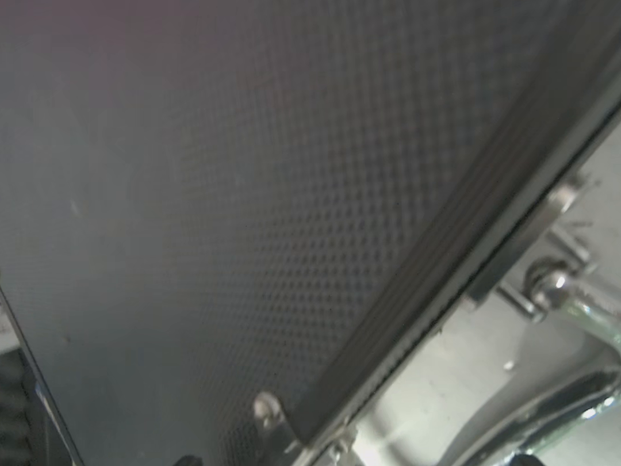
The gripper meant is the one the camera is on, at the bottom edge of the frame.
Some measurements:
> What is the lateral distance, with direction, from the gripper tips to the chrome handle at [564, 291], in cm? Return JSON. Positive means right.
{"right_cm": 5.1}
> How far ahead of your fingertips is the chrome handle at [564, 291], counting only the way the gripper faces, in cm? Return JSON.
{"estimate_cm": 1.4}
